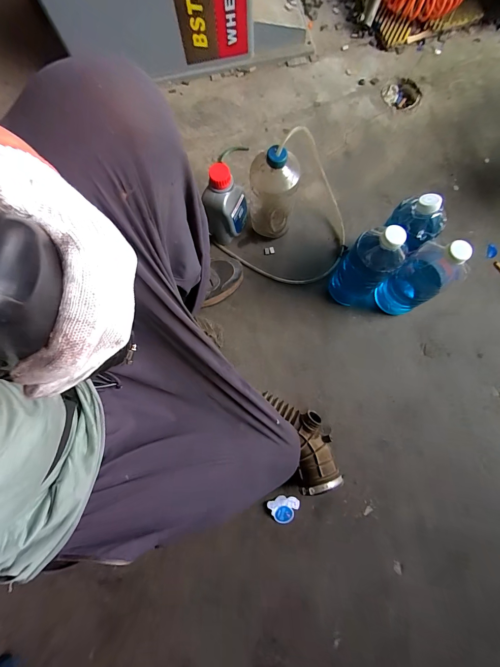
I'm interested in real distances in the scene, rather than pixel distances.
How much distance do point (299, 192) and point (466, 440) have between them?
29.86 inches

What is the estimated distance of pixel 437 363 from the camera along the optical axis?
2.384ft

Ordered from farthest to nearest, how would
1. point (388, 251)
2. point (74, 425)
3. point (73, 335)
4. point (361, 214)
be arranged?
point (361, 214) > point (388, 251) > point (74, 425) > point (73, 335)

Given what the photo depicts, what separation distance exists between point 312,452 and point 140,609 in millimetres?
502

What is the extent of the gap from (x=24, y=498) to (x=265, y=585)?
59.0 centimetres

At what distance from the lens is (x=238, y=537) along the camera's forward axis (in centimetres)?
65.1

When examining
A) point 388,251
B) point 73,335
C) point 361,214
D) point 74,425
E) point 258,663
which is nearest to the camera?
point 73,335

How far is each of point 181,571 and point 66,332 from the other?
0.717 m

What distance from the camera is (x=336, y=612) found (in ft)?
2.064

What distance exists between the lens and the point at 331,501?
67.0cm

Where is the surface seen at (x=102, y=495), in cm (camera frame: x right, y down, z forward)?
(-18.8, 20.6, 37.3)

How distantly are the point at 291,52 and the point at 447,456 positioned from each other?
120.7cm

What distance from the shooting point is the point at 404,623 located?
2.026ft

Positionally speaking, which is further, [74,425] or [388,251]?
[388,251]

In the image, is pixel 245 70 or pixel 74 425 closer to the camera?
pixel 74 425

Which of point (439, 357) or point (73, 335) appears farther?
point (439, 357)

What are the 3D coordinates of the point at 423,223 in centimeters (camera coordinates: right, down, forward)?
(33.7, -21.4, 57.0)

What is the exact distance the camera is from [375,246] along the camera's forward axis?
0.561 metres

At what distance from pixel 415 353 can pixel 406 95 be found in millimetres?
792

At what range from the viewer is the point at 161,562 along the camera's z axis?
25.25 inches

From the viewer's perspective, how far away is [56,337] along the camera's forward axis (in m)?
0.154

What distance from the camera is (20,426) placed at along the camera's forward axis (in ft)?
0.862

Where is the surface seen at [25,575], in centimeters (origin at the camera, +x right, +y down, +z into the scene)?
(-27.1, 29.1, 35.3)
